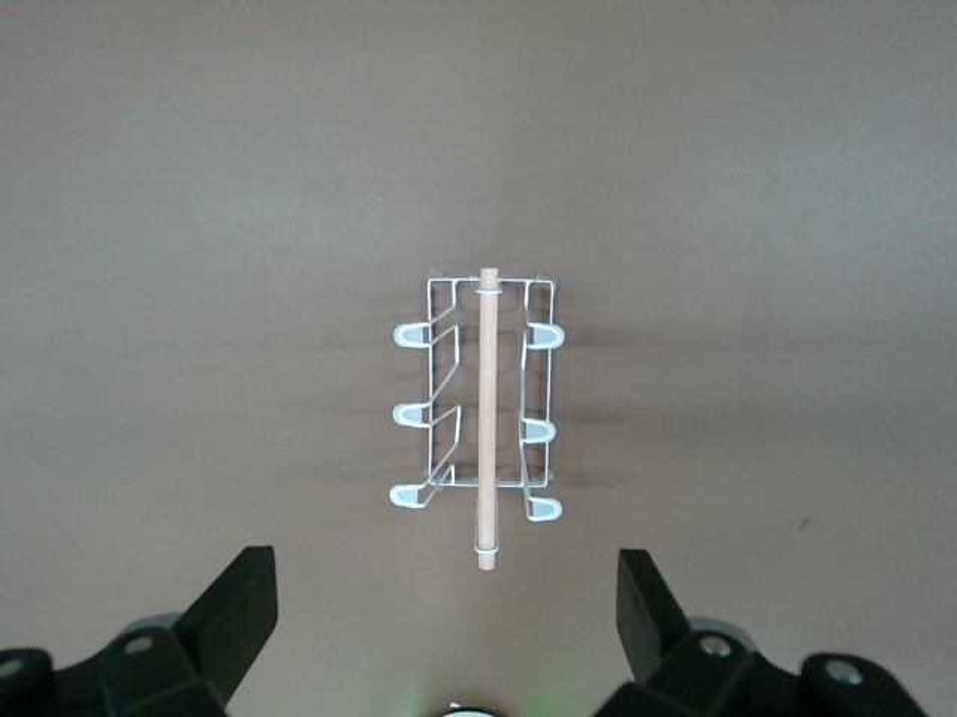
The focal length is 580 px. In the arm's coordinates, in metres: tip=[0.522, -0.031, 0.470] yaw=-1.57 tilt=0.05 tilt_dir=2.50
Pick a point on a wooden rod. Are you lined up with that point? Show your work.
Wooden rod: at (486, 522)
Going straight down, the gripper lands at: (482, 394)
Offset right in the image ≈ 0.001 m
Offset up in the image ≈ -0.108 m
Image right, in the arm's axes = (cos(yaw), sin(yaw)) = (cos(-1.57), sin(-1.57)) = (0.001, -1.000)
Image up, in the arm's axes = (-sin(yaw), cos(yaw)) = (1.000, 0.001)
Move = offset right × image right + offset up × image up = 0.001 × (0.001, -1.000) + (-0.108) × (1.000, 0.001) = (-0.108, -0.001) m
Goal = tip + move = (0.522, -0.031) + (-0.108, -0.001) = (0.414, -0.032) m
Distance to move = √((-0.108)² + (-0.001)²) = 0.108 m
Lined up (within 0.02 m)? 0.108 ≥ 0.02, so no
